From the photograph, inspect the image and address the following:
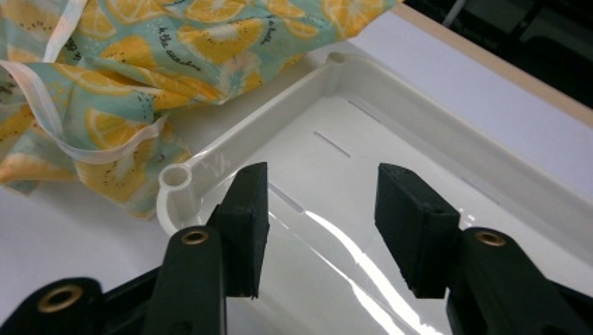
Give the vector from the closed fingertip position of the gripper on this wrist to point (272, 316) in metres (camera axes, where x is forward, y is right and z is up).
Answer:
(0.050, -0.022, -0.073)

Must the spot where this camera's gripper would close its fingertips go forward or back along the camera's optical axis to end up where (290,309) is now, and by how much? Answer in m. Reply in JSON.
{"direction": "forward", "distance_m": 0.056}

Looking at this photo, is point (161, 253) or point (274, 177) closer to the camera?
point (161, 253)

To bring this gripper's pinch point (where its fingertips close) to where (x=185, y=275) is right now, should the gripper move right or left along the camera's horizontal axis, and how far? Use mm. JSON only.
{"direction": "left", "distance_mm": 30}

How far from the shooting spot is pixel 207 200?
19.3cm

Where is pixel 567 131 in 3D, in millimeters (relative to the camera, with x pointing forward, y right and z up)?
(332, 298, 39)

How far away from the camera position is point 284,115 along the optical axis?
23.3 cm

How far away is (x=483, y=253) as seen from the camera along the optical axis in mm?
62

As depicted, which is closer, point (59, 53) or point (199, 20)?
point (59, 53)

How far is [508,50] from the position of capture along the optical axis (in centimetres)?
90.8

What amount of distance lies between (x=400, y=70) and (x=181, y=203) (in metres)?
0.27

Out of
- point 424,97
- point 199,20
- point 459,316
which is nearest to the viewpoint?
point 459,316

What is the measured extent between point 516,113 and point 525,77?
0.13 meters

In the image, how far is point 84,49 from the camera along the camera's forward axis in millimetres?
168

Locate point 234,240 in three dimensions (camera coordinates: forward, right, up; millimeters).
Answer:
(73, -15, -18)

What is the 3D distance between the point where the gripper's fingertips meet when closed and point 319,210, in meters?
0.10

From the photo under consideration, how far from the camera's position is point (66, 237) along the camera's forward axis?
0.538 feet

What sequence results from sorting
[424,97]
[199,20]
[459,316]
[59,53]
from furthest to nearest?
[424,97] > [199,20] > [59,53] > [459,316]

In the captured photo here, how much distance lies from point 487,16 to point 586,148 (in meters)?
1.45

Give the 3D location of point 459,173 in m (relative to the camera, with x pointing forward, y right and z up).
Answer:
(0.254, 0.137, -0.006)

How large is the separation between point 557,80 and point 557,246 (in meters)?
0.89

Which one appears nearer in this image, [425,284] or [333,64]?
[425,284]

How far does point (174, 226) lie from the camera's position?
5.73 inches

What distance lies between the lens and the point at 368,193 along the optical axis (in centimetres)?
22.4

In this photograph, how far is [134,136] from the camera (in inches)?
5.60

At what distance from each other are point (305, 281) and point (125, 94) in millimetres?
138

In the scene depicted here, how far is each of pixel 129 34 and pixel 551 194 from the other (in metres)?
0.31
